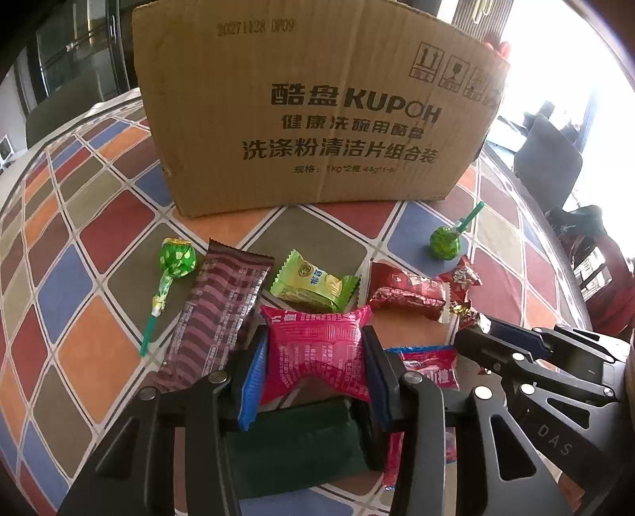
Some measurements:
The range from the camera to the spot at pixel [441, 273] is 16.6 cm.
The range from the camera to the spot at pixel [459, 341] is 12.8 cm.
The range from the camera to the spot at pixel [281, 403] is 11.3 cm.
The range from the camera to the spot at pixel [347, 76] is 9.0 cm.
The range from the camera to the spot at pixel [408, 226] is 18.5 cm.
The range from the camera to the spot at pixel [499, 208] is 22.6 cm.
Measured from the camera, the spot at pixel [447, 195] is 19.5 cm away.
